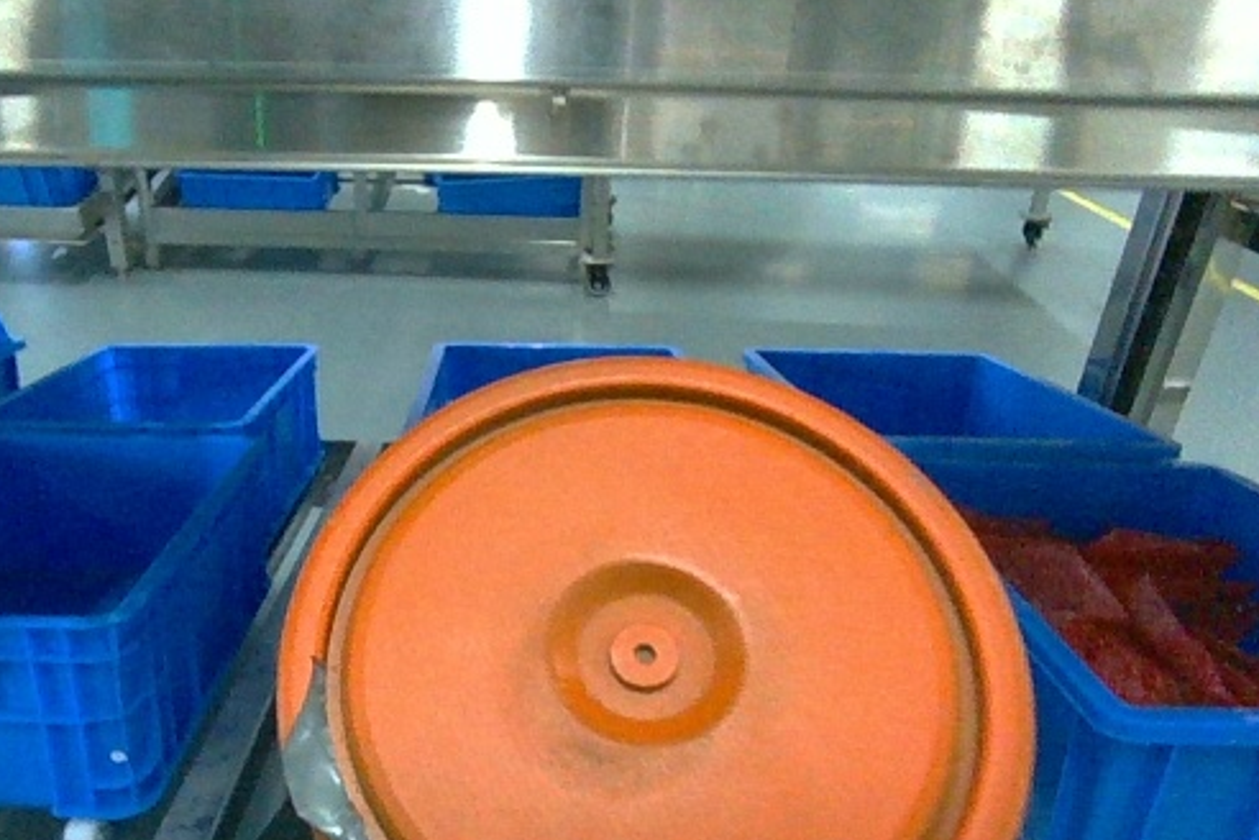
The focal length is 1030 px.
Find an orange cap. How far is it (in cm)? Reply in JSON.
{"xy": [671, 656], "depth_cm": 6.8}
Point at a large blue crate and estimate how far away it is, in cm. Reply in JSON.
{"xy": [11, 626], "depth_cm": 67.1}
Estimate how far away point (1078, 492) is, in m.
1.022
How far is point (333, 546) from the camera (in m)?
0.071
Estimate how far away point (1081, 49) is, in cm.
36.8
